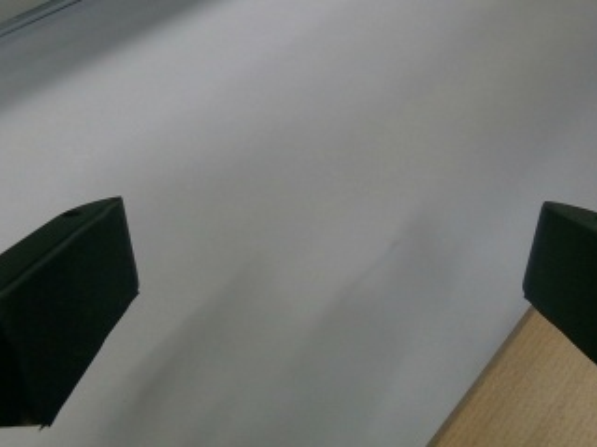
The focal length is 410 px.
- Tell me how far into the scene point (x=439, y=211) sits, measured from the camera. Measure in inches. Just the number.
= 5.8
- Which of point (x=168, y=95) and point (x=424, y=367) is the camera farther from?
= point (x=168, y=95)
- need distance point (x=424, y=367) to point (x=387, y=263)
Measure in inches. Just the number.
= 1.4
- Which is further off, point (x=2, y=380) or point (x=221, y=179)?
= point (x=221, y=179)
- Could you check if point (x=387, y=263) is closer to the camera than 2 in? True or false?
= False.
- I want to know how far point (x=236, y=250) is from the camera. Measure in inches. Just the number.
= 5.4
